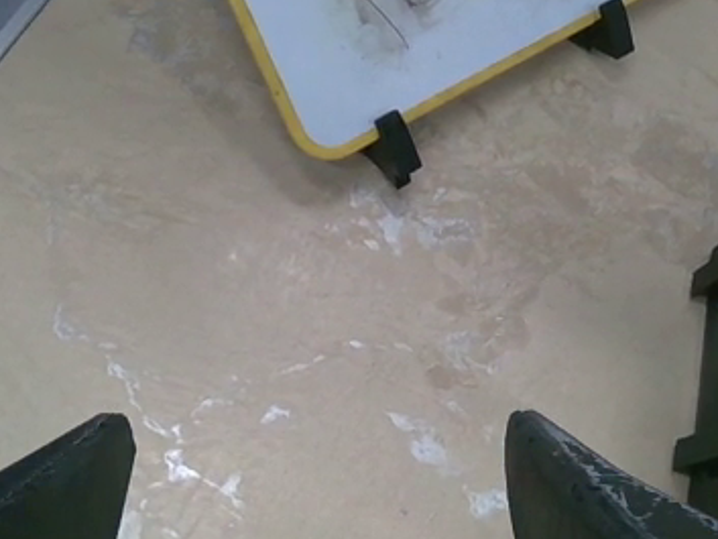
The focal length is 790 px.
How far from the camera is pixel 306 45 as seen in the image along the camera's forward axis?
0.370 meters

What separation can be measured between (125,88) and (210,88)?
0.045 m

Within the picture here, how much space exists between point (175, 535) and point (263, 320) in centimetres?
10.6

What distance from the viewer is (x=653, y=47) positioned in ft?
1.522

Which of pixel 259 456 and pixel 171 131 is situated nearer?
pixel 259 456

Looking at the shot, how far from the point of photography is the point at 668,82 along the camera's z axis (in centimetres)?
45.6

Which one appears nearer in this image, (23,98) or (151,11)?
(23,98)

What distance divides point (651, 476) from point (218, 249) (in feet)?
0.776

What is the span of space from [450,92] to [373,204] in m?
0.069

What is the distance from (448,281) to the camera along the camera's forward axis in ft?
1.306

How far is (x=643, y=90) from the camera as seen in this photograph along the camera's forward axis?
0.453m

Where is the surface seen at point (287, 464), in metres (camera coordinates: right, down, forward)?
(-0.033, 0.089, 0.358)

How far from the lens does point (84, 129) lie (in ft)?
1.342

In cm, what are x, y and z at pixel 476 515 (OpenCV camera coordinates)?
(5.4, 11.3, 35.8)

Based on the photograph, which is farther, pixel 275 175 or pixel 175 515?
pixel 275 175

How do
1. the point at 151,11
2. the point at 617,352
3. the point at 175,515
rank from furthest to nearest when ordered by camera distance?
the point at 151,11, the point at 617,352, the point at 175,515

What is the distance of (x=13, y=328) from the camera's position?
0.368 meters

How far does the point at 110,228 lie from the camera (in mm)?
391

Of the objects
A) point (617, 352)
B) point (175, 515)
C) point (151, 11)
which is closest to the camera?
point (175, 515)

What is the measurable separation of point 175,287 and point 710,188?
0.955 feet

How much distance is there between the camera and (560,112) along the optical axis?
441 mm

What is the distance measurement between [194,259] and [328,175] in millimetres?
82

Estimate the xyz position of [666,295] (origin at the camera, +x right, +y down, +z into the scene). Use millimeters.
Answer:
(158, 14, 407)
